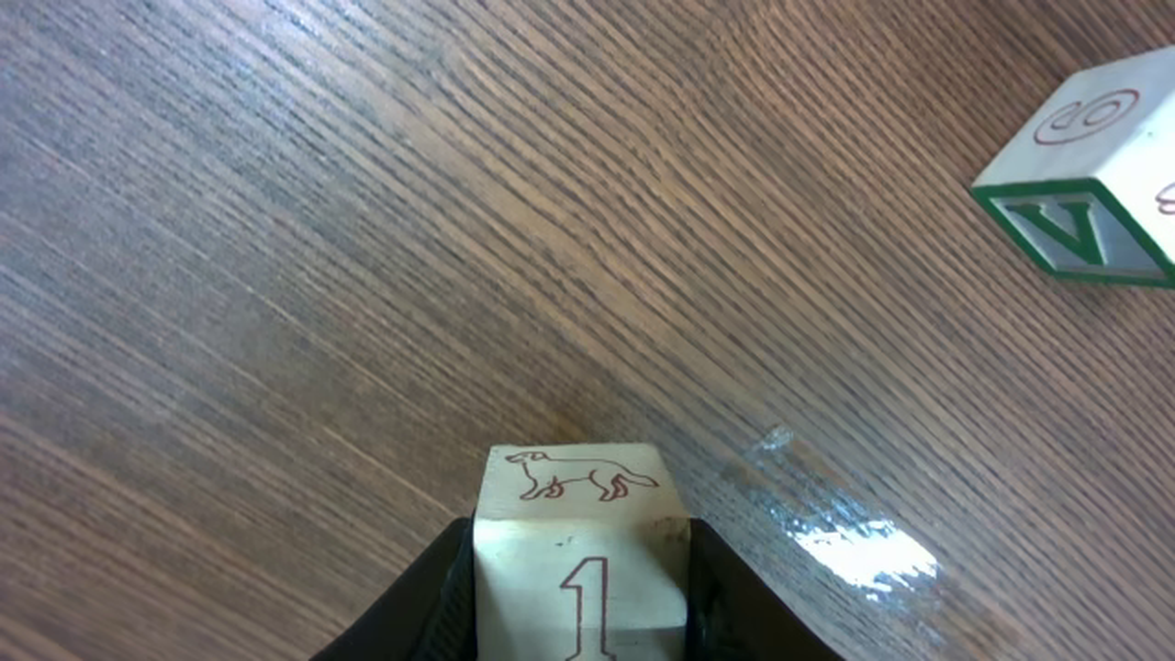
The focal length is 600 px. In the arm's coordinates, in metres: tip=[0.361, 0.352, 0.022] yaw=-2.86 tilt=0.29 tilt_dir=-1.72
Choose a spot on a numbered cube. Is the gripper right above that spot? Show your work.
Numbered cube: pixel (1074, 186)
Going straight down, the gripper lands at: (580, 547)
Error right in the image ≈ 0.087 m
Error up in the image ≈ 0.058 m
Image right, in the arm's axes = (cos(yaw), sin(yaw)) = (cos(-2.86), sin(-2.86)) = (-0.961, -0.278)
Image up, in the arm's axes = (-sin(yaw), cos(yaw)) = (0.278, -0.961)
Move = error right · image right + error up · image up = 0.087 · (-0.961, -0.278) + 0.058 · (0.278, -0.961) = (-0.067, -0.080) m
New position = tip + move = (0.361, 0.352) + (-0.067, -0.080) = (0.294, 0.272) m
Distance to move = √((-0.067)² + (-0.080)²) = 0.104 m
Lined up (within 0.02 m)? 0.104 ≥ 0.02, so no
